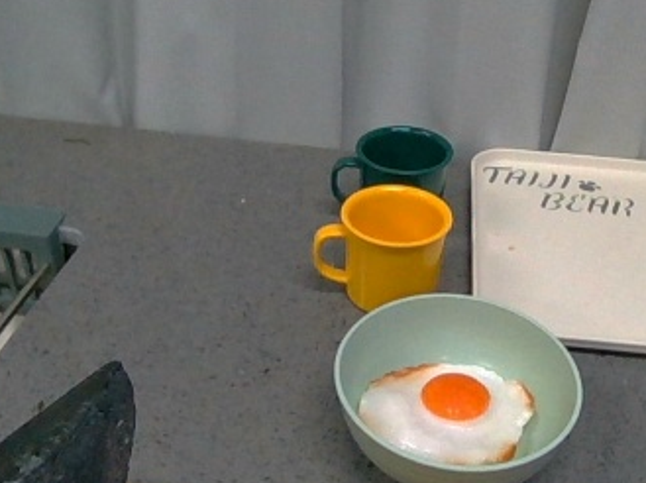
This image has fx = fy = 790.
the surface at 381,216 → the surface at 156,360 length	186 mm
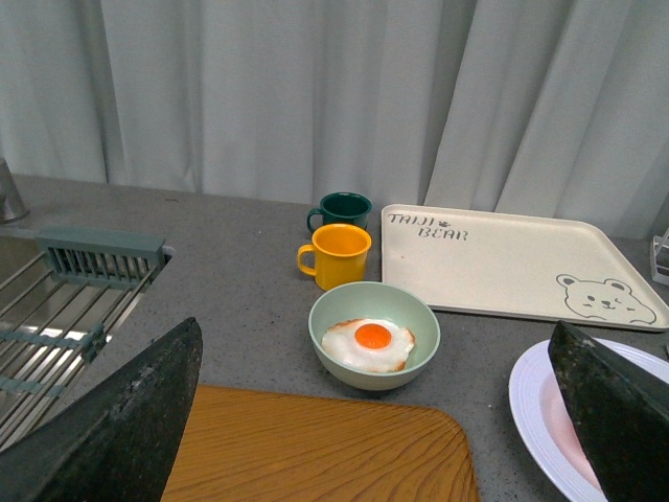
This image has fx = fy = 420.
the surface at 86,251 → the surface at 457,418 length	581 mm
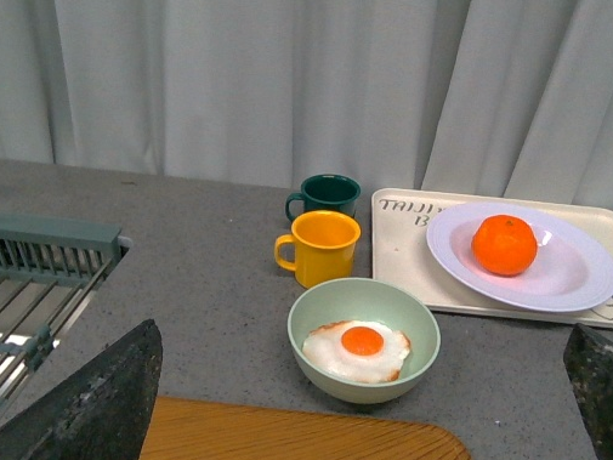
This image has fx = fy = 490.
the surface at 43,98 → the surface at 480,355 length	733 mm
